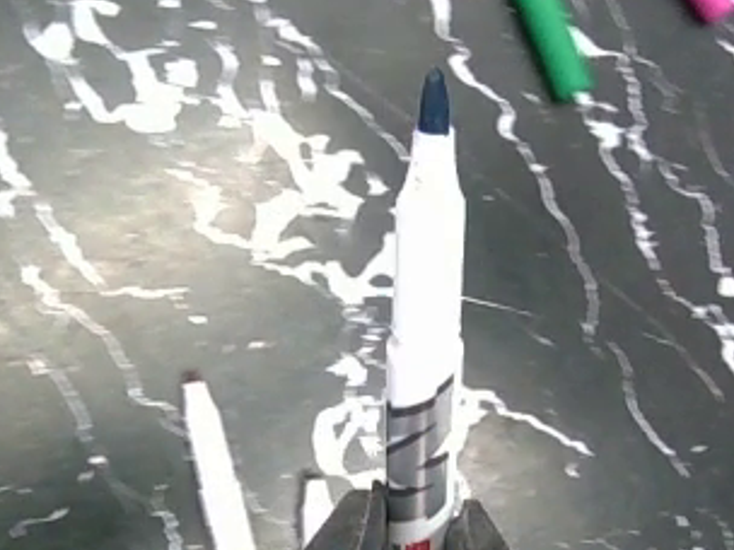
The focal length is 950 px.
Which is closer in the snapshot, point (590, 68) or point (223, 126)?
point (223, 126)

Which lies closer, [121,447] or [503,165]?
[121,447]

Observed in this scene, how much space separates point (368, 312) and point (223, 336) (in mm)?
44

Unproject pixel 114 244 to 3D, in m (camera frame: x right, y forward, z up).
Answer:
(-0.069, 0.269, 0.008)

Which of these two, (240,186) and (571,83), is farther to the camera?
(571,83)

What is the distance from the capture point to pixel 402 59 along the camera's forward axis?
0.300 metres

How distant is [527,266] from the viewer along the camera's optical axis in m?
0.303

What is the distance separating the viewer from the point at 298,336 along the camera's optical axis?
11.02 inches

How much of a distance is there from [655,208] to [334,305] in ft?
0.383

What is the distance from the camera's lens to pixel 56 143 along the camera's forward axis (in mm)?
268

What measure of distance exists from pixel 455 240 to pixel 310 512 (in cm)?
17.6

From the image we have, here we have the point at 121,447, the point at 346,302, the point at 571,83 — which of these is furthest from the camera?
the point at 571,83

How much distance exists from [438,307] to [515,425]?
0.189 meters

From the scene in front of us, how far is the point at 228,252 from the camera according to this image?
277 millimetres

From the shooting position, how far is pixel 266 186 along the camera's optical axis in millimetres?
283

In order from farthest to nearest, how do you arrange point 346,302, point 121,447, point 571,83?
point 571,83 → point 346,302 → point 121,447

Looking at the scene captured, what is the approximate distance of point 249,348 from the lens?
0.276 meters

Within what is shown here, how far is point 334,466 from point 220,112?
4.23 inches

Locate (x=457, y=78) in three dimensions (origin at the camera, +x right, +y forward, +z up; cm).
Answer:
(2.9, 30.4, 6.0)

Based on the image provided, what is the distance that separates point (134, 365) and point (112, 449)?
0.024m

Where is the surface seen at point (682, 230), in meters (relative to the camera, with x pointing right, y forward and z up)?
(0.107, 0.322, 0.015)

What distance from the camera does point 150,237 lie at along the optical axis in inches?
10.70

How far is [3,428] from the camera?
255 millimetres
